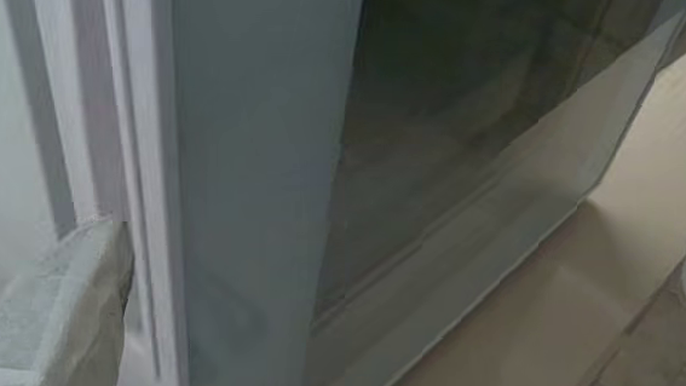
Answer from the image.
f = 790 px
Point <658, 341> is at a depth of 1637 mm.
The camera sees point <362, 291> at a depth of 310 mm.
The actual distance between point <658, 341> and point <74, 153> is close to 1654 mm.
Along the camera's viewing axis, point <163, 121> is 158 mm out.
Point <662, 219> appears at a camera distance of 583 mm.
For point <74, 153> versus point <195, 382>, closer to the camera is point <74, 153>.
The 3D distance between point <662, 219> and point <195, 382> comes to 451 mm.
